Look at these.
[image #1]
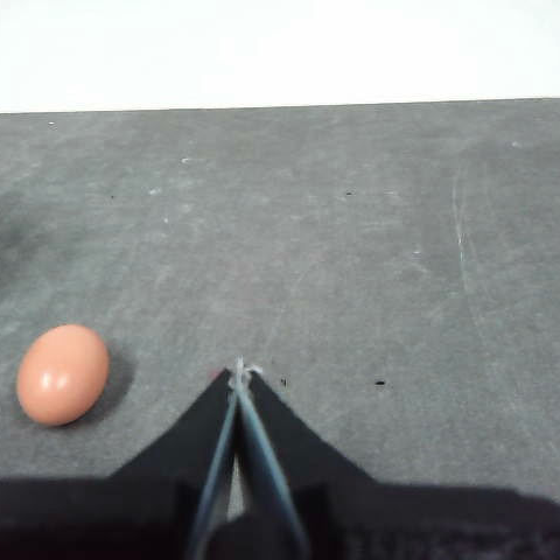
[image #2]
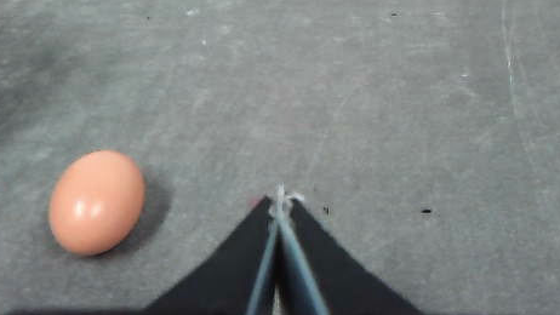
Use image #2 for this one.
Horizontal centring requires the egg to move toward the right.
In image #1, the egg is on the left.
